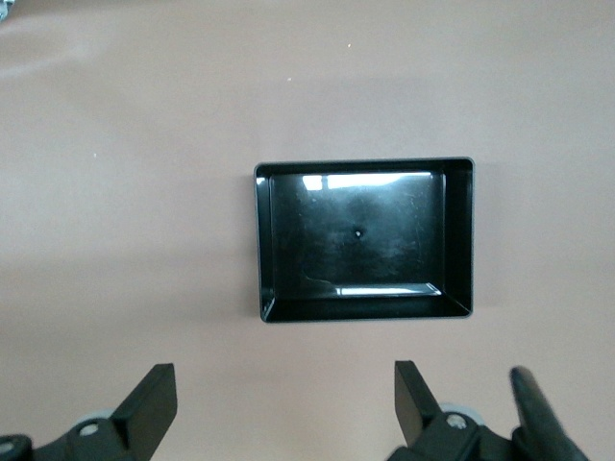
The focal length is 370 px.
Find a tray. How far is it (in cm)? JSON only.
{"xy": [363, 239], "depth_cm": 64.9}
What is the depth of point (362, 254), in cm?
65.1
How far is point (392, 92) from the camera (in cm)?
62.3
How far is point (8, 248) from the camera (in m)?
0.66
